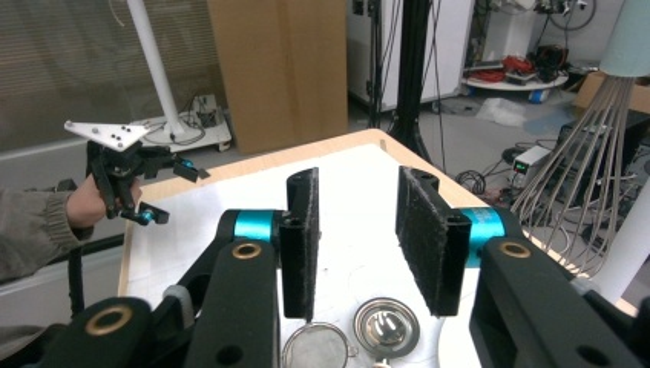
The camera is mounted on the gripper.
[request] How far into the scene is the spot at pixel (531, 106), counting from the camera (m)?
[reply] 2.533
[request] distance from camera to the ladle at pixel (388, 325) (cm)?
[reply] 36.7
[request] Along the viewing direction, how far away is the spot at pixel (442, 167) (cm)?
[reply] 190.1
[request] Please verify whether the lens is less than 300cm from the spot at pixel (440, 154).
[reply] Yep.
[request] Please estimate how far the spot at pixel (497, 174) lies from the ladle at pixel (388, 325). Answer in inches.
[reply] 66.4
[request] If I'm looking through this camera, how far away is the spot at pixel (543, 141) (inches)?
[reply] 81.5
